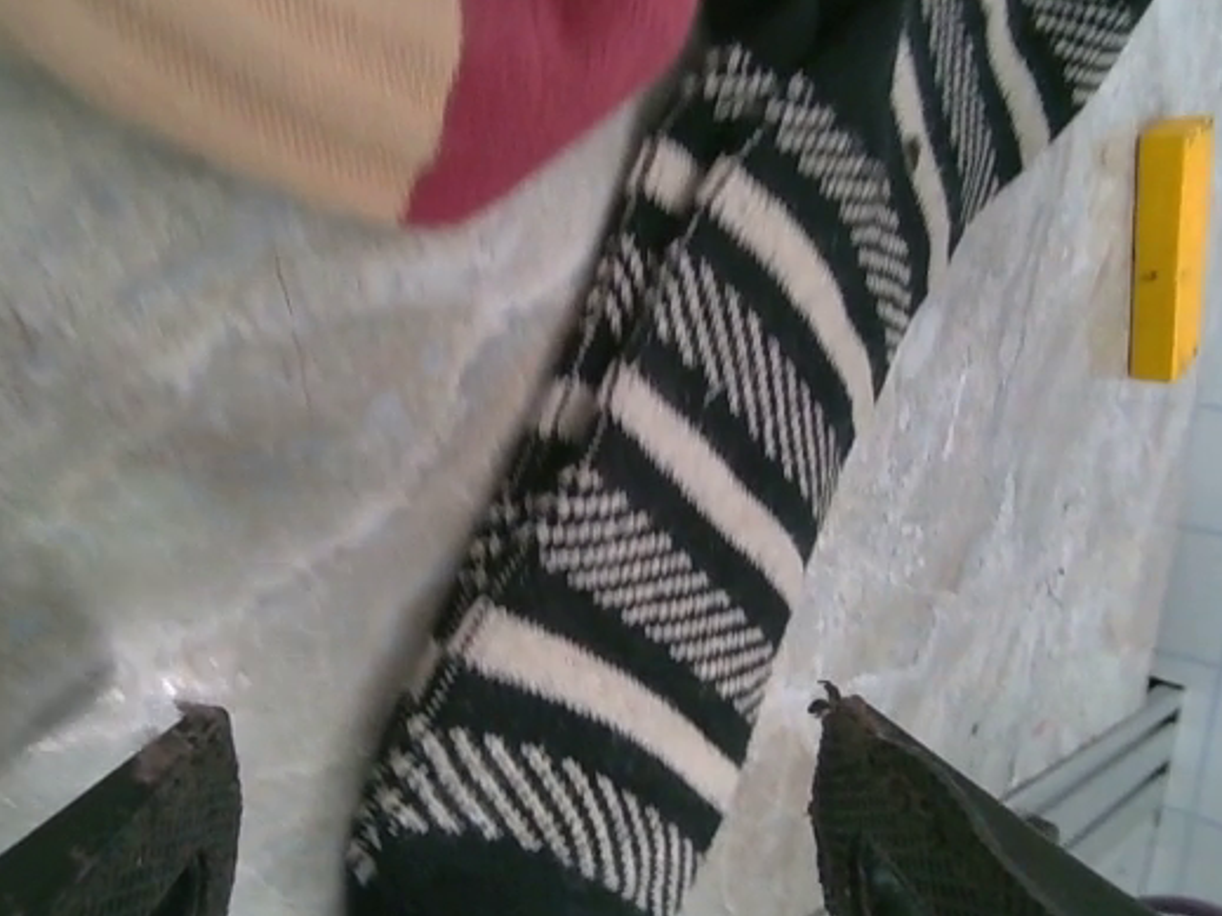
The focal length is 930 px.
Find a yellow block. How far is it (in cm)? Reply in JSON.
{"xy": [1173, 173], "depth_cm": 31.3}
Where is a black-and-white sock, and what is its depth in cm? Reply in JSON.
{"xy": [552, 785], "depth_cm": 14.6}
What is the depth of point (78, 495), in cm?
10.2
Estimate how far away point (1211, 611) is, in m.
0.49
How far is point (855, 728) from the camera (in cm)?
8.5
